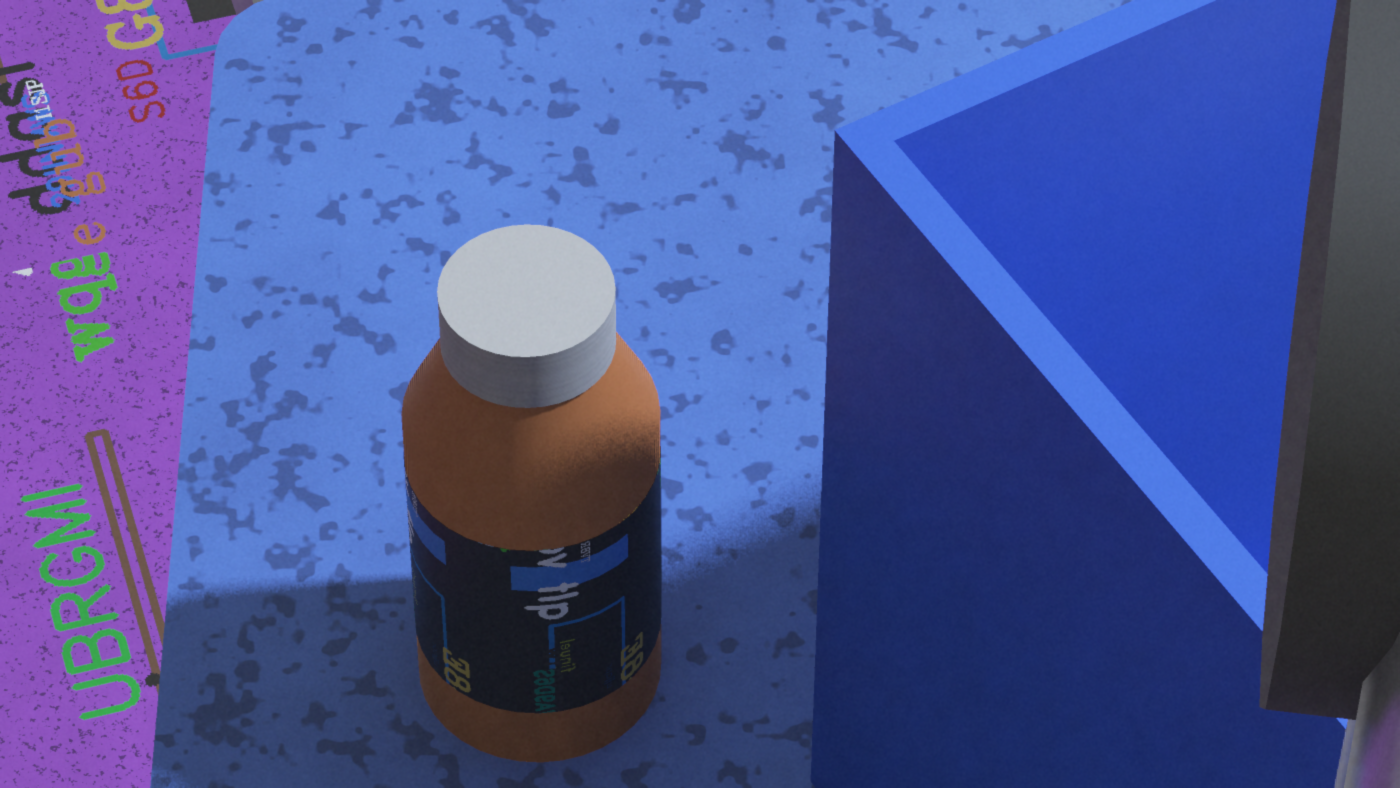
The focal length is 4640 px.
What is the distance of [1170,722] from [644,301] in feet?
0.82

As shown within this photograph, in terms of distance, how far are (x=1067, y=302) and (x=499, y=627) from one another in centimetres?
12.1

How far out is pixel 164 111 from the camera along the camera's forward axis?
206.2 cm

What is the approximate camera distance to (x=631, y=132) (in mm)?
949

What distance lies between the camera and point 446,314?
0.78 metres

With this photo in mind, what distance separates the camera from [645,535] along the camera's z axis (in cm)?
81.4

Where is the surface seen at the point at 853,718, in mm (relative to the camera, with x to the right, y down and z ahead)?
(27, 57, 810)

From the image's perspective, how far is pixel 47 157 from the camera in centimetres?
204.3

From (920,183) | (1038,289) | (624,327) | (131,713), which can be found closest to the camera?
(920,183)

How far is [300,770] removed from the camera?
84.4cm

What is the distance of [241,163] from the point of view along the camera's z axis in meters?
0.94

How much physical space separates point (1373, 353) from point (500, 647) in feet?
1.60

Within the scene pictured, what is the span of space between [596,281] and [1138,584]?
138 millimetres

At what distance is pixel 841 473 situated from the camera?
768 mm

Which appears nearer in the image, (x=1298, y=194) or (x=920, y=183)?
(x=920, y=183)

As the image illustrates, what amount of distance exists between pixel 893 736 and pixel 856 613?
24 millimetres

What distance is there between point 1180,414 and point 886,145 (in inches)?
4.79

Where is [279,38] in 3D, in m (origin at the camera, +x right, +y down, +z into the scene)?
(-0.088, -0.074, 0.966)

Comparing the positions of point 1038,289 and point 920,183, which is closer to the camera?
point 920,183

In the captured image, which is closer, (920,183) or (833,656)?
(920,183)

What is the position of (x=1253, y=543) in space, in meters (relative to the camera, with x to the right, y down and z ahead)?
(0.102, 0.028, 0.856)

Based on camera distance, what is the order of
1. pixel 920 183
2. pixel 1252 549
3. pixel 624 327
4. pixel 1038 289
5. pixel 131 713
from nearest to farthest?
pixel 920 183 < pixel 1038 289 < pixel 1252 549 < pixel 624 327 < pixel 131 713

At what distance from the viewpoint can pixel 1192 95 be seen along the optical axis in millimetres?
747
